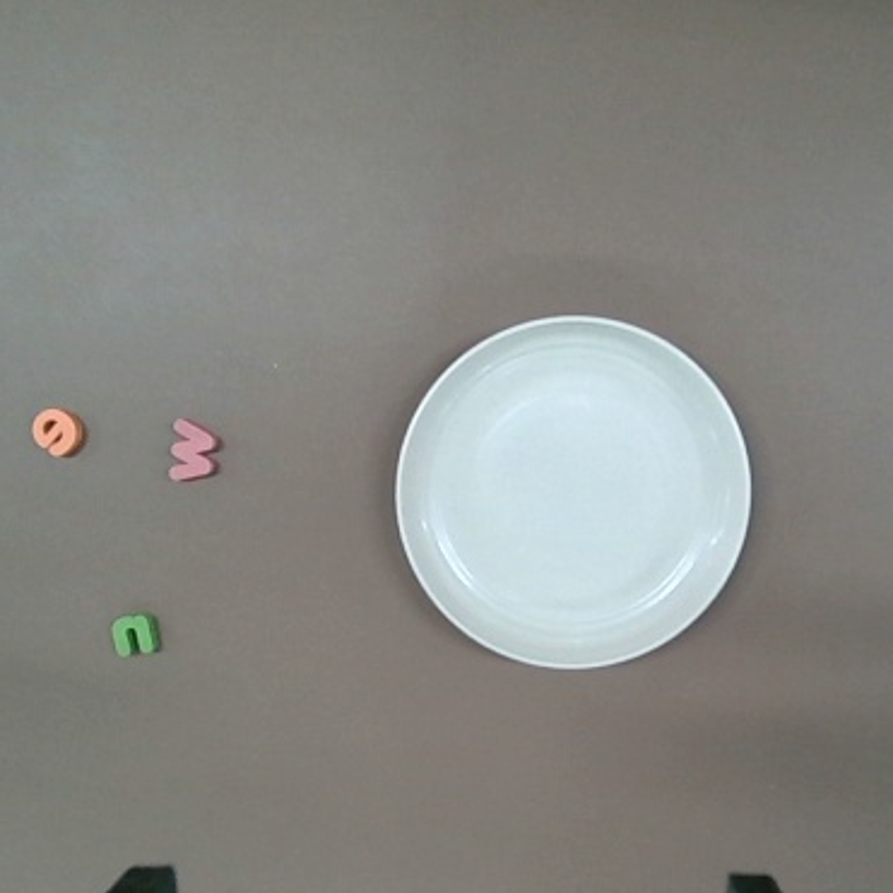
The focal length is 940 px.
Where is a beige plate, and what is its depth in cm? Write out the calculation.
Location: (576, 489)
Endpoints: (395, 492), (752, 492)
Size in pixels = 752 − 395 = 357 px
True size ≈ 19.9 cm
Depth = focal length × true size ÷ size in pixels = 940 × 19.9 ÷ 357 = 52.4 cm
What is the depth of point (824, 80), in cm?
50.2
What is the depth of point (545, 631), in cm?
54.9
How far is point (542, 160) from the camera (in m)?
0.512
